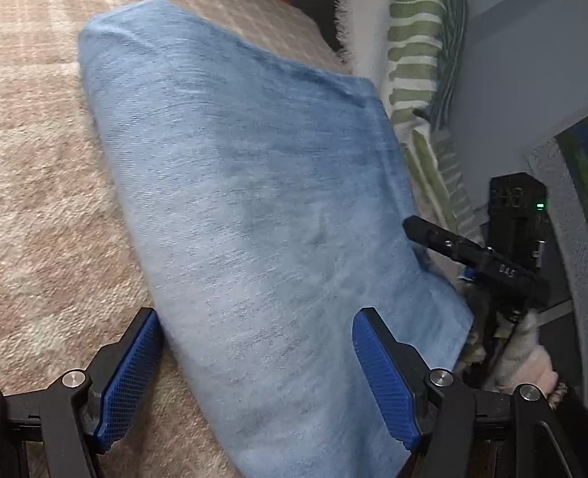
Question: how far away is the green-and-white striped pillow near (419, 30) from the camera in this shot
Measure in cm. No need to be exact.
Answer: I'd say 48cm.

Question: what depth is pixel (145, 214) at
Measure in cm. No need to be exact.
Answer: It's about 10cm away.

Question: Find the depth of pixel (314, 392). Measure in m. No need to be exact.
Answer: The camera is 0.11m from pixel (314, 392).

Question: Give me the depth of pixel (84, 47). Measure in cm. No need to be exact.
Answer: Around 10cm.

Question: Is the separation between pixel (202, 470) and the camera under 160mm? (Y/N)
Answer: Y

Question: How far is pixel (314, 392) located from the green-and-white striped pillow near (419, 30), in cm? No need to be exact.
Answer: Close to 61cm.

